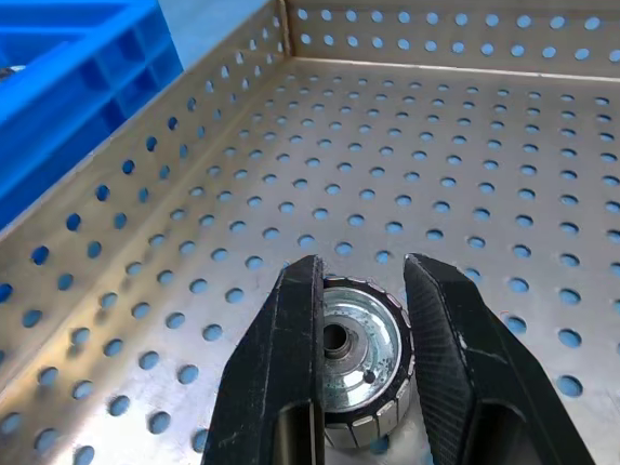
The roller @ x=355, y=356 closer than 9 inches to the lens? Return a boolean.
True
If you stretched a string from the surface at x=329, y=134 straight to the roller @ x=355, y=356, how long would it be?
5.9 inches
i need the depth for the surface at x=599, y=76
8.9 inches
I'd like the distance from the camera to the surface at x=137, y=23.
7.6 inches
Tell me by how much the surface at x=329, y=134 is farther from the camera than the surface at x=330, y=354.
5.0 inches
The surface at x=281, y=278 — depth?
3.4 inches
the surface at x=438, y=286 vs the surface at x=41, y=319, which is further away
The surface at x=41, y=319
